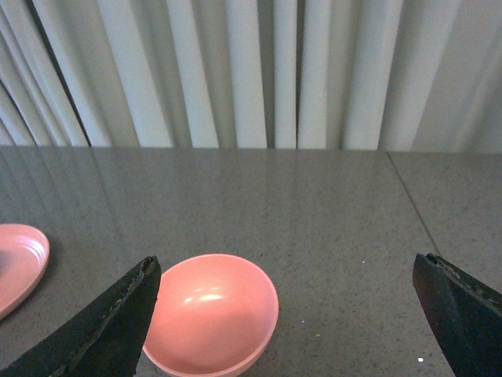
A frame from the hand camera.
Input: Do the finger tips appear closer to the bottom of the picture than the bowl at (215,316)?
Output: No
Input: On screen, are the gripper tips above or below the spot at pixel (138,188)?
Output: Below
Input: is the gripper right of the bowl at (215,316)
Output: Yes
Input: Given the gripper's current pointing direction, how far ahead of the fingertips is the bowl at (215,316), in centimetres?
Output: ~16.0 centimetres
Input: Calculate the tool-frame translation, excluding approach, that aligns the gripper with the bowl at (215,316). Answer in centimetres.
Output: 4.9 centimetres to the left / 22.9 centimetres down
